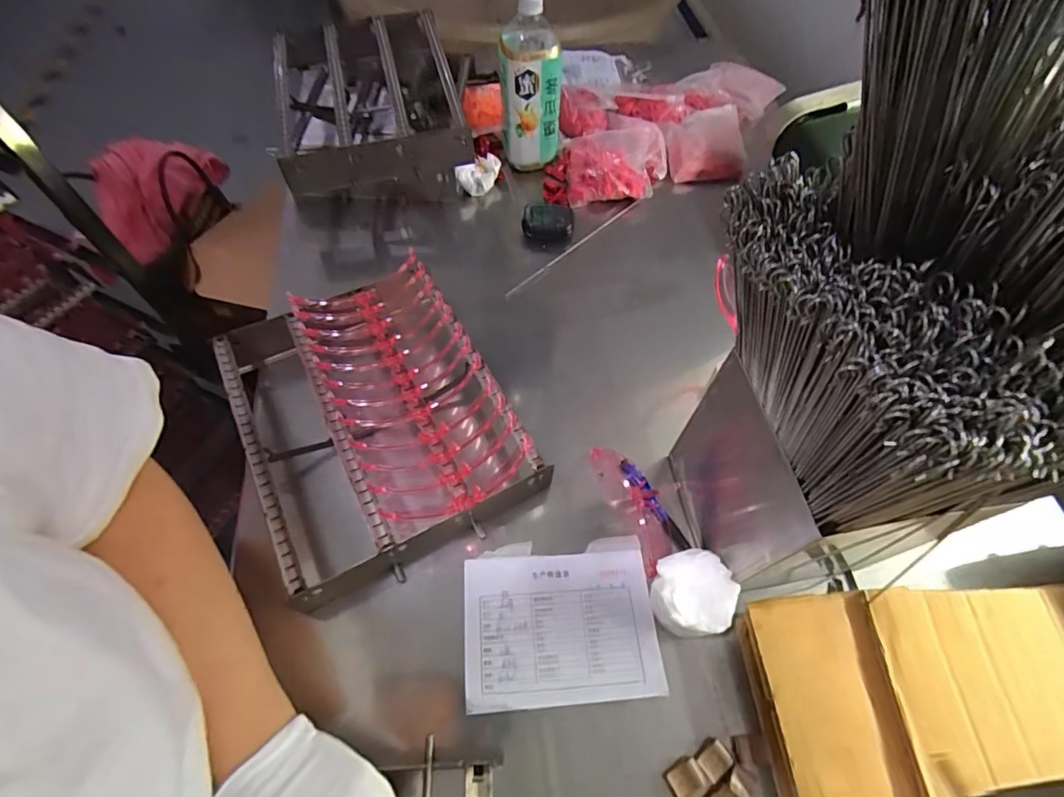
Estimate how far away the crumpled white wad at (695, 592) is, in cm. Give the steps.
Edge pixels: (650, 592), (740, 592)
Actual size ≈ 8.2 cm
Size in pixels = 740 - 650 = 90 px
Focal length ≈ 500 px
Distance = focal length · actual size / size in pixels = 500 · 8.2 / 90 = 45.6 cm
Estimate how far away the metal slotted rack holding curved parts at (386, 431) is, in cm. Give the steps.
Edge pixels: (291, 299), (427, 554)
Actual size ≈ 30.0 cm
Size in pixels = √((427 - 291)² + (554 - 299)²) = 289 px
Distance = focal length · actual size / size in pixels = 500 · 30.0 / 289 = 51.9 cm
